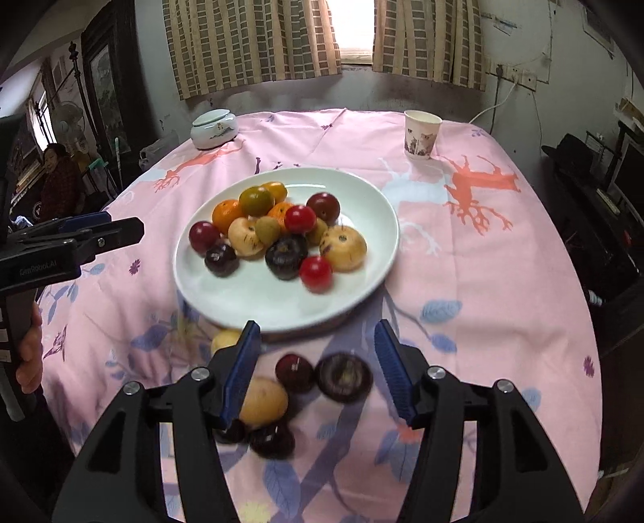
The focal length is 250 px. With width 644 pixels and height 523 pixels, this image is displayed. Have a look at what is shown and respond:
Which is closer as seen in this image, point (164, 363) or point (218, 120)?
point (164, 363)

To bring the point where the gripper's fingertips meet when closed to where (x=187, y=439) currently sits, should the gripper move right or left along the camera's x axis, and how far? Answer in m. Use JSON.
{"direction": "left", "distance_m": 0.035}

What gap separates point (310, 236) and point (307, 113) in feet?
1.847

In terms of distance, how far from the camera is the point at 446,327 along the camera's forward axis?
19.8 centimetres

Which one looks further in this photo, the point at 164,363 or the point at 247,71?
the point at 247,71

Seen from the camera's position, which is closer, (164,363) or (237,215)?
(164,363)

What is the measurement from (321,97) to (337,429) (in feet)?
4.102

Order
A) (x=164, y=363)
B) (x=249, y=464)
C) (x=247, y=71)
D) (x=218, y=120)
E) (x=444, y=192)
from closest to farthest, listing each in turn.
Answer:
1. (x=249, y=464)
2. (x=164, y=363)
3. (x=444, y=192)
4. (x=218, y=120)
5. (x=247, y=71)

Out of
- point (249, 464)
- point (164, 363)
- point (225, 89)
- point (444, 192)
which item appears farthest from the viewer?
point (225, 89)

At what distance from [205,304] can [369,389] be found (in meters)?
0.168

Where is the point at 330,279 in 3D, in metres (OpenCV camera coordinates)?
(0.011, 0.015, 0.224)

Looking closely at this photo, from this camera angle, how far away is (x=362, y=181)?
0.308 metres

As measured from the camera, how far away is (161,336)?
0.218 m

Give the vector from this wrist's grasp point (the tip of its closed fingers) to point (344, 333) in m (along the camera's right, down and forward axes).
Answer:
(0.022, 0.026, 0.084)

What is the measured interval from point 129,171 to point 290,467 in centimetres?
192.0

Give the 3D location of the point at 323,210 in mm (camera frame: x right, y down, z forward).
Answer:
(6, -59, 275)

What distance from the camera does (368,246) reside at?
0.264 m

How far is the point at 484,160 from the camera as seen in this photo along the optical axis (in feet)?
1.243

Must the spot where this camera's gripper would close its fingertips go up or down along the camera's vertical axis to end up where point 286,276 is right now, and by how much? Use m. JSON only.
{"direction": "up", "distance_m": 0.023}

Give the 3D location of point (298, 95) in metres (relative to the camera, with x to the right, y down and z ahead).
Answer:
(-0.101, -0.827, 1.019)

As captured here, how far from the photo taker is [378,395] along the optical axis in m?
0.171

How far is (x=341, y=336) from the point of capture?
21.1cm

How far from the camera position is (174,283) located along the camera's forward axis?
267 millimetres

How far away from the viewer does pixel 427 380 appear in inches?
2.79

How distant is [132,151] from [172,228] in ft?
5.031

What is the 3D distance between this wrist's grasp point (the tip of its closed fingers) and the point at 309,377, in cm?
6.5

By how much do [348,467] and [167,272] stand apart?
0.978ft
